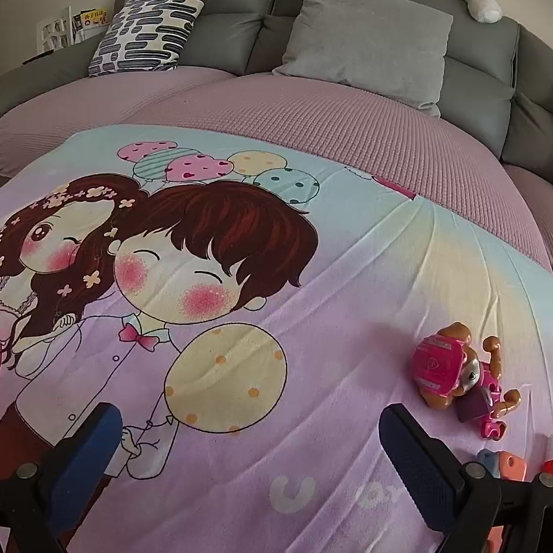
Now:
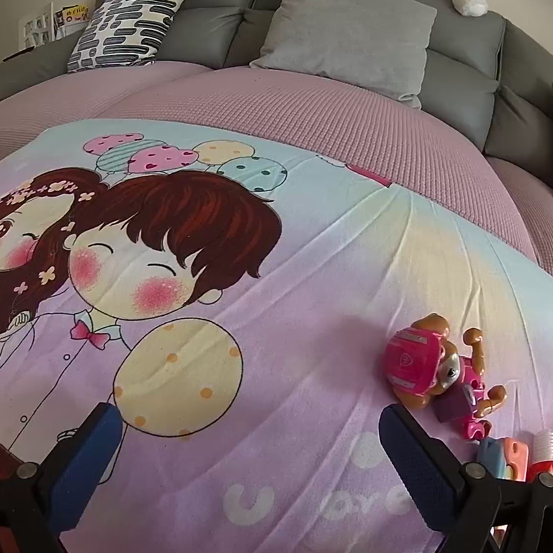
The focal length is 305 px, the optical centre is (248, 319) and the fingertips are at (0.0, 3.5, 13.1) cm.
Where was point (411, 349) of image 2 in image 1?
[437, 354]
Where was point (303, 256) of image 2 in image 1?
[338, 267]
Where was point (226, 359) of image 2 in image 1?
[271, 361]
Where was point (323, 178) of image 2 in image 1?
[353, 191]
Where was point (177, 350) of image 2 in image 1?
[226, 352]
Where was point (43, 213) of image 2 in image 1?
[83, 218]
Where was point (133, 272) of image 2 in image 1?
[181, 278]
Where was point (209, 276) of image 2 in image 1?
[253, 284]
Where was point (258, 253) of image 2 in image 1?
[297, 263]
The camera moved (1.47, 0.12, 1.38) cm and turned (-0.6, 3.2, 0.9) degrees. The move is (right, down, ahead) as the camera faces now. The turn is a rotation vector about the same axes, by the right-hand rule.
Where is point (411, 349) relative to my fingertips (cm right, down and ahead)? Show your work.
Same point in image 1: (437, 354)
Lens distortion: too large to triangulate
Depth by eye ≈ 12.4 cm
Right of the camera ≈ 7.4 cm
Down from the camera ≈ 1.4 cm
Offset = (right, down, depth) - fingertips = (7.4, 1.4, 12.4) - (0.0, 3.5, 13.1) = (7.4, -2.1, -0.7) cm
Between the fingers? no
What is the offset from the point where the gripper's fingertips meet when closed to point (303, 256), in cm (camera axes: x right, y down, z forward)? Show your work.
Same point in image 1: (338, 267)
Lens distortion: too large to triangulate
Depth by eye ≈ 18.6 cm
Right of the camera ≈ 3.5 cm
Down from the camera ≈ -3.9 cm
Offset = (right, down, depth) - fingertips = (3.5, -3.9, 18.6) - (0.0, 3.5, 13.1) = (3.5, -7.4, 5.5) cm
Between the fingers? no
